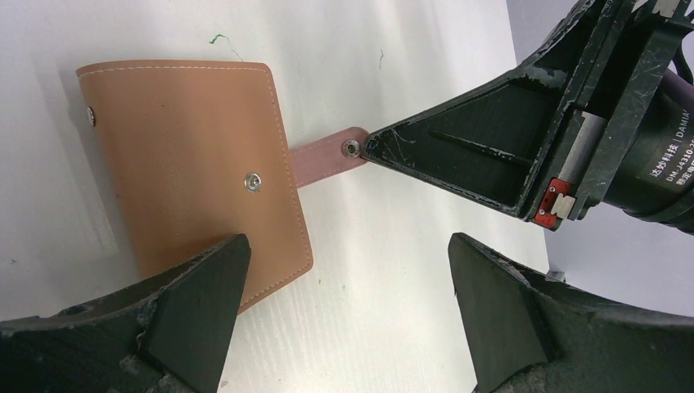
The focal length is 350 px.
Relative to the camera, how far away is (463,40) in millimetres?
390

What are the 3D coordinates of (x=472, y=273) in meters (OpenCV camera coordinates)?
(0.041, 0.026, 0.120)

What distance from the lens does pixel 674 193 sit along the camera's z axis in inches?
5.64

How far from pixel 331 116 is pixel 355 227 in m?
0.072

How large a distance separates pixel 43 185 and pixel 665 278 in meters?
0.733

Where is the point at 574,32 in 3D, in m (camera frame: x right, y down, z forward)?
(0.093, -0.069, 0.146)

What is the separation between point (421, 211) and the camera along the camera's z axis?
28.9cm

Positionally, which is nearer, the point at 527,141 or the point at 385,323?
the point at 527,141

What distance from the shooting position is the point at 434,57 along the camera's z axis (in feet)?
1.090

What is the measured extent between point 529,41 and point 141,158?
61.9cm

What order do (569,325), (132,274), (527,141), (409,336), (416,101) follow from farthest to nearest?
(416,101) > (409,336) > (527,141) > (132,274) > (569,325)

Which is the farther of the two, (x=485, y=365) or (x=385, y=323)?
(x=385, y=323)

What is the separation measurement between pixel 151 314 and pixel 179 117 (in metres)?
0.084

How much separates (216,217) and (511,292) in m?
0.111

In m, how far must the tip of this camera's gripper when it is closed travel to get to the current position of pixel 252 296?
0.050

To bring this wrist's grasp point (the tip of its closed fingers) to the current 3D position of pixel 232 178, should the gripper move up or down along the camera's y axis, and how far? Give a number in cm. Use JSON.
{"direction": "up", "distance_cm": 2.7}

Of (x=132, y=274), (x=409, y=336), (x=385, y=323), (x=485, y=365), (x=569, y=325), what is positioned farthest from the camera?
(x=409, y=336)

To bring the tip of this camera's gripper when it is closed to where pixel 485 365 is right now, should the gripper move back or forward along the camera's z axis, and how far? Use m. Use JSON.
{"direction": "back", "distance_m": 0.040}

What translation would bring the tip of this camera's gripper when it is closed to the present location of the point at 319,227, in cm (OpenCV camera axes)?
(-1.7, -0.1, 5.6)

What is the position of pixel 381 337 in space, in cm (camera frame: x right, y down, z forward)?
(2.0, 9.5, 23.9)

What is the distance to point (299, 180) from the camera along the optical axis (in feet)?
0.614

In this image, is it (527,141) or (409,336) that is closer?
(527,141)

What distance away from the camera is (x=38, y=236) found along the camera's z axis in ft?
0.375

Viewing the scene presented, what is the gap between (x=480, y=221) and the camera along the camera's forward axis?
0.377 meters

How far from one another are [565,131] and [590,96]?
1.9 centimetres

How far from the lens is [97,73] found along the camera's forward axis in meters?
0.118

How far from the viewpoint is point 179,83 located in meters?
0.136
